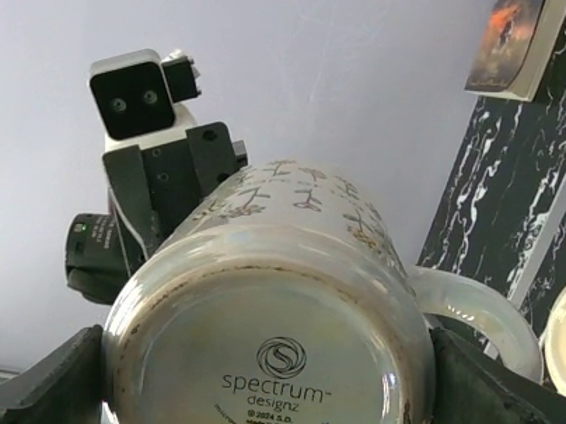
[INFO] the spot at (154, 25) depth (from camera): 73.0 cm
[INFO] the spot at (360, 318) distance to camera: 12.0 cm
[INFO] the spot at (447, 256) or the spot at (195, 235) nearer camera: the spot at (195, 235)
